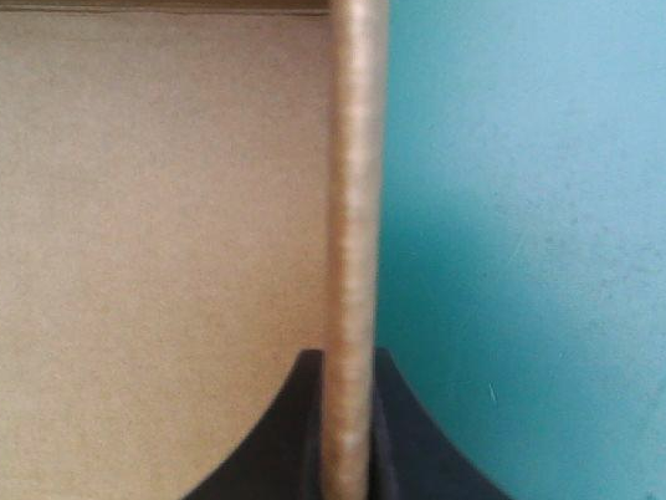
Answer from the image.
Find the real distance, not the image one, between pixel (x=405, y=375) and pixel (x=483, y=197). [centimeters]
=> about 9.4 cm
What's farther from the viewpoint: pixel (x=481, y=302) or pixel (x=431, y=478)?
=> pixel (x=481, y=302)
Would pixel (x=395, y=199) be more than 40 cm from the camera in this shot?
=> no
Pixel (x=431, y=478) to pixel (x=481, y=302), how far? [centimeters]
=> about 22.3 cm
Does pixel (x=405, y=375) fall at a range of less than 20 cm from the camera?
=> no
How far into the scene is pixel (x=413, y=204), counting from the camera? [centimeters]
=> about 30.7 cm
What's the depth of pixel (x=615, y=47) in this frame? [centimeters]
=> about 28.2 cm
